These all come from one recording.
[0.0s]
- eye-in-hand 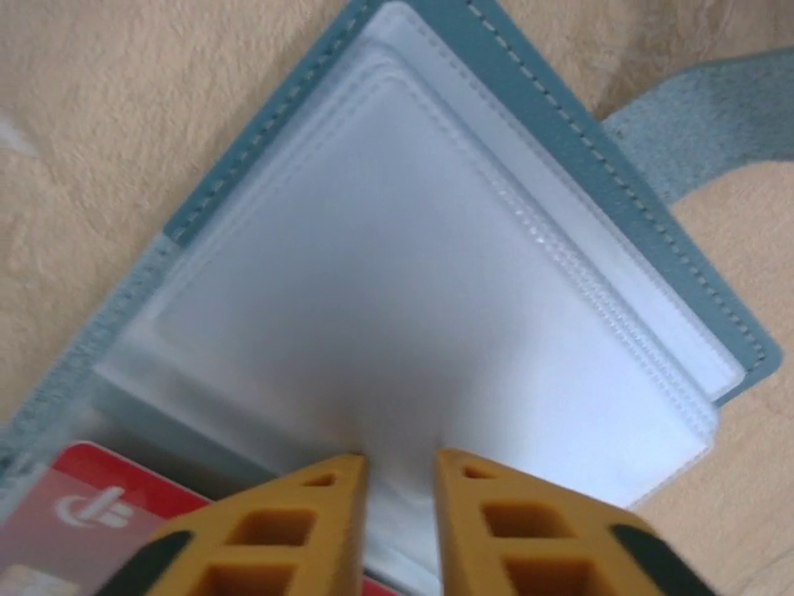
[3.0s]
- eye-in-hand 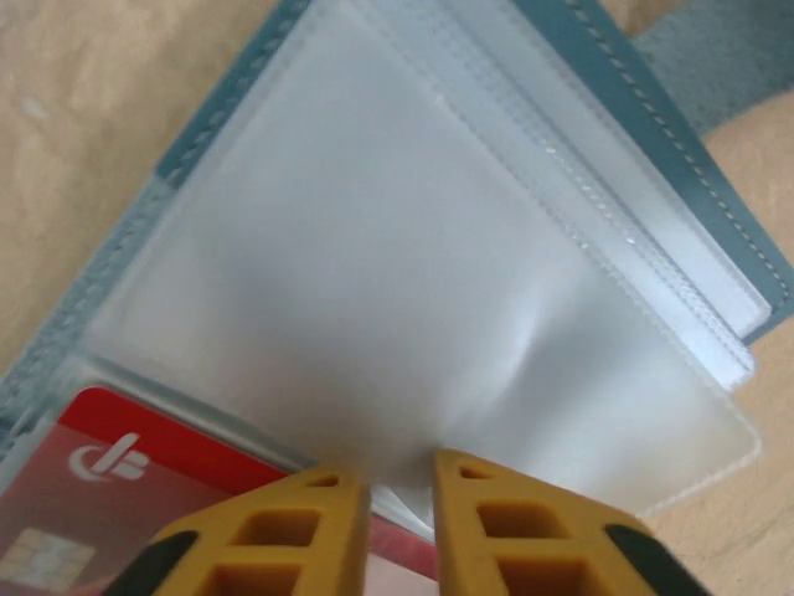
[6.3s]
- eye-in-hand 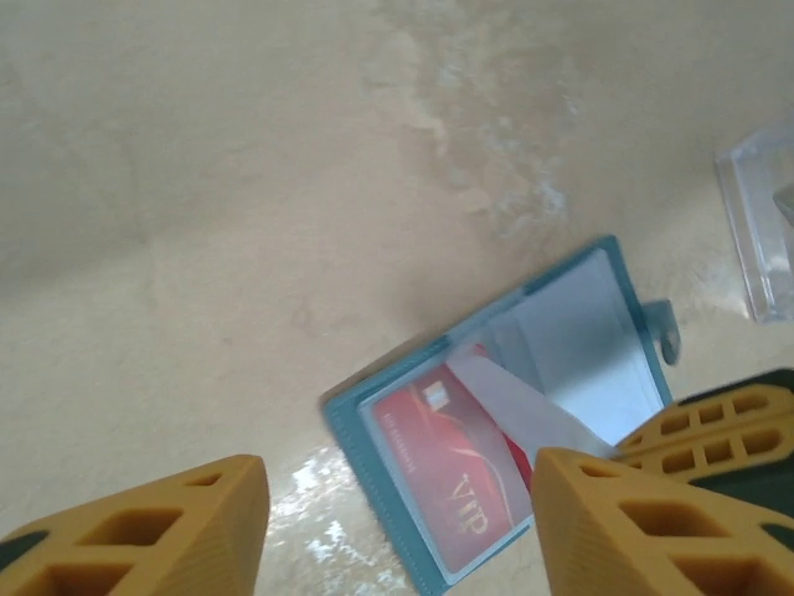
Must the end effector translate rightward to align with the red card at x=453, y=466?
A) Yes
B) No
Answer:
A) Yes
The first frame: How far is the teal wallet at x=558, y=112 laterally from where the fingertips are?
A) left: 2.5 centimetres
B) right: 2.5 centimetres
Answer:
B) right: 2.5 centimetres
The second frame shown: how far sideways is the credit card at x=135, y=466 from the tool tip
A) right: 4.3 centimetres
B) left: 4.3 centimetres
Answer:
B) left: 4.3 centimetres
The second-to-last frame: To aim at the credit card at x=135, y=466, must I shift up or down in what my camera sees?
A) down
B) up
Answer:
B) up
